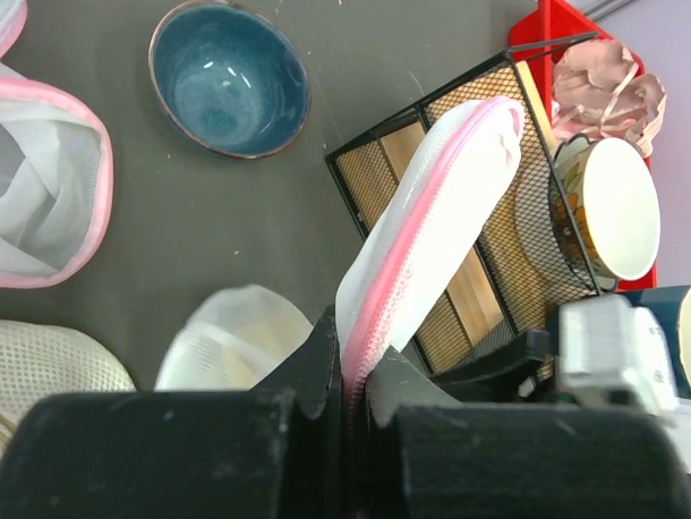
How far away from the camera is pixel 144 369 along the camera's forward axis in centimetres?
37.4

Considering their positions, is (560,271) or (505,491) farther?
(560,271)

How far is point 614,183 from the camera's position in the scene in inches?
13.87

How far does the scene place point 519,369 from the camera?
0.239 metres

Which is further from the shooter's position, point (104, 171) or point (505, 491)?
point (104, 171)

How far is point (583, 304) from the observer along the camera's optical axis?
7.31 inches

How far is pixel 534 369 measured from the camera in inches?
9.37

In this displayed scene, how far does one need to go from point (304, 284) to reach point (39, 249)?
233 mm

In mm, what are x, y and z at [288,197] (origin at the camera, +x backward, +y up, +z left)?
(-465, 65, 60)

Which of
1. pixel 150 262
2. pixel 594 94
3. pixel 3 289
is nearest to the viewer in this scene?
pixel 3 289

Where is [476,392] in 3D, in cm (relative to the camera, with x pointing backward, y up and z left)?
(-26.1, -7.9, -7.7)

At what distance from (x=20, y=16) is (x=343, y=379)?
1.258ft

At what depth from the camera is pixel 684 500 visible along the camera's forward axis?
1.16 inches

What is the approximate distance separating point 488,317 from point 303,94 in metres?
0.285

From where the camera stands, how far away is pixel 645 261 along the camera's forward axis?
0.362 metres

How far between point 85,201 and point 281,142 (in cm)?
16.7

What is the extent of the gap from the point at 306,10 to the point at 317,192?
213 millimetres

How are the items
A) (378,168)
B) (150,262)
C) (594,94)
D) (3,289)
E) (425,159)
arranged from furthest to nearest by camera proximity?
(594,94) > (378,168) > (150,262) > (3,289) > (425,159)

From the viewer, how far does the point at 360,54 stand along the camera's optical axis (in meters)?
0.539

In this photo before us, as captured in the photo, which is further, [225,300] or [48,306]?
[225,300]

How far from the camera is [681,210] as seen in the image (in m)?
0.765

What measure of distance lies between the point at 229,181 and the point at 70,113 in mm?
142

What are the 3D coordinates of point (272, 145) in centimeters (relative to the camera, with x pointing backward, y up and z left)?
(-40.0, 10.3, 6.6)
